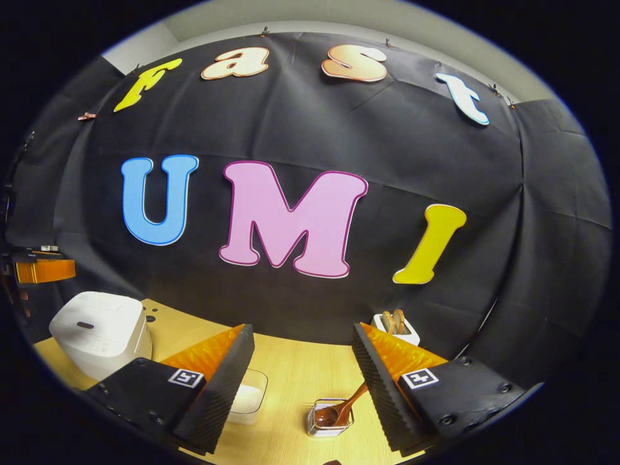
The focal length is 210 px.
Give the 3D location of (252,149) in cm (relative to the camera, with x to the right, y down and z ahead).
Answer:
(-14.0, -23.7, 46.5)

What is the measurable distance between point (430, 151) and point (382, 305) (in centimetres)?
55.2

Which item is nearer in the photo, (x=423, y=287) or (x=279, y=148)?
(x=279, y=148)

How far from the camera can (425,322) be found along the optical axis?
59.3cm

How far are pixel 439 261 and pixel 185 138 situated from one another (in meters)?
0.856

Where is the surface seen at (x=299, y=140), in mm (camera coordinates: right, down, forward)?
(-24, -262, 471)

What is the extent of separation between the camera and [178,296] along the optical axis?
60.5 cm

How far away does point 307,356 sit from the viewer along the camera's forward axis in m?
0.552

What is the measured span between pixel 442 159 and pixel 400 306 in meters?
0.542

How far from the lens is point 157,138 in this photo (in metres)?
0.426

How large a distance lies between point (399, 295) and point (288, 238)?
1.341 feet

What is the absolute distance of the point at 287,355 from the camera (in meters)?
0.541

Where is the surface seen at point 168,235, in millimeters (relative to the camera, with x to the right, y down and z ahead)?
(-412, 6, 503)

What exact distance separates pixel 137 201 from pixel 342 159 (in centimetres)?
60.4

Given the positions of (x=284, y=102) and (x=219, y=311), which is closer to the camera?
(x=284, y=102)

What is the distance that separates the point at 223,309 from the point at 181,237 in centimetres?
30.6

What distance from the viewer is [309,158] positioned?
18.95 inches

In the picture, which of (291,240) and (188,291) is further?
(188,291)

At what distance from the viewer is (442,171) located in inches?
19.28

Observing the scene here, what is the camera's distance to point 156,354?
0.370 metres

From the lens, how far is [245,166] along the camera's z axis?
1.533 feet
